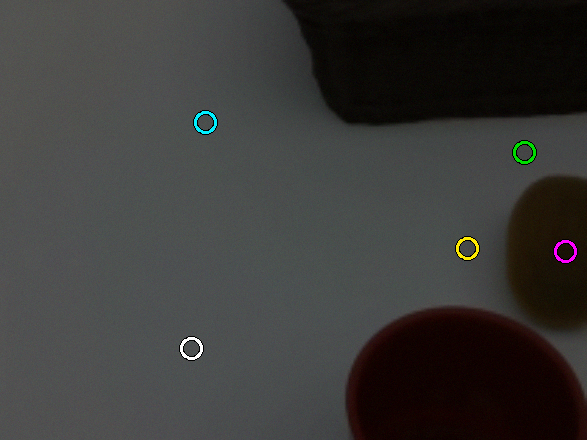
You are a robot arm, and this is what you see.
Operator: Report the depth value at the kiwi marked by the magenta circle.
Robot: ~44.2 cm
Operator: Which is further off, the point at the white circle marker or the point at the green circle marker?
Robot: the point at the green circle marker
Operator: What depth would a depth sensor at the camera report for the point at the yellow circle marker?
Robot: ~49.3 cm
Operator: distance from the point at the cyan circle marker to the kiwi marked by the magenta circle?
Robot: ~23.2 cm
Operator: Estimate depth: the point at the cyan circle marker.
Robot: ~56.4 cm
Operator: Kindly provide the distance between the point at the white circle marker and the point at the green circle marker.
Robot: ~22.9 cm
